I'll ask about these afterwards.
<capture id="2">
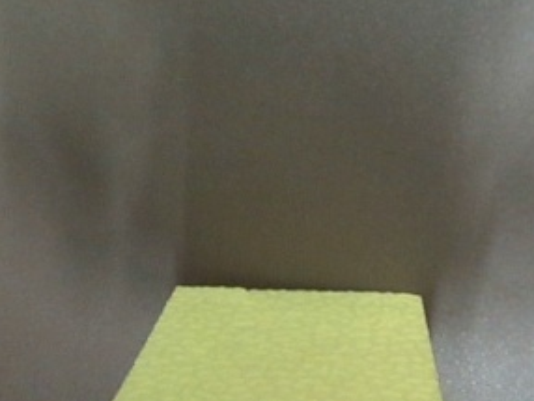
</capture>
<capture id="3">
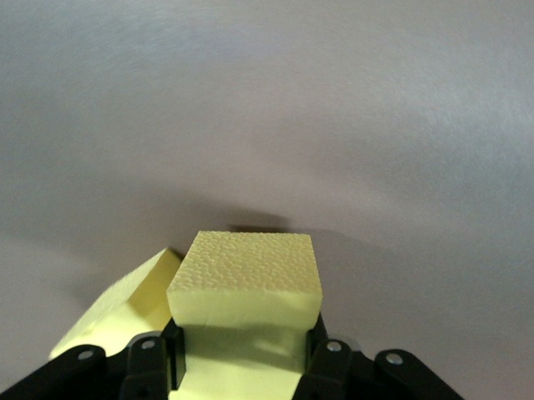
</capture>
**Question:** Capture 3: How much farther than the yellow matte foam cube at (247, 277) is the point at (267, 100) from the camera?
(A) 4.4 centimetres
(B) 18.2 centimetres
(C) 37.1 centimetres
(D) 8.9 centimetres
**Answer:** (A) 4.4 centimetres

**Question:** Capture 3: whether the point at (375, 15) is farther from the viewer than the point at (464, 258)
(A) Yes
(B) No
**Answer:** (B) No

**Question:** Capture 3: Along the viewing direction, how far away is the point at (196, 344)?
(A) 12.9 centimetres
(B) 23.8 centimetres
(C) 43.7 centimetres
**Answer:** (A) 12.9 centimetres

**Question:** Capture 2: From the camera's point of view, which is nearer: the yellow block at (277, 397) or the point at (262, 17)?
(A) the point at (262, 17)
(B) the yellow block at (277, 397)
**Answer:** (B) the yellow block at (277, 397)

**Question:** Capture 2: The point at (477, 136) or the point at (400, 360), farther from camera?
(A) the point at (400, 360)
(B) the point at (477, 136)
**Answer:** (B) the point at (477, 136)

